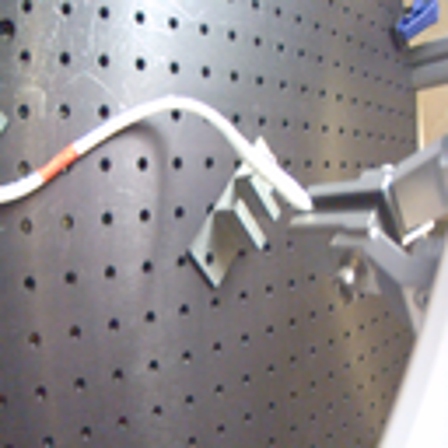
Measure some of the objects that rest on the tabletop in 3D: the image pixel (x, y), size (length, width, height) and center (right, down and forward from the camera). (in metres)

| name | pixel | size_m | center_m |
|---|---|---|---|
| gray metal bracket | [232, 225] | [0.062, 0.030, 0.029] | [0.008, 0.002, 0.249] |

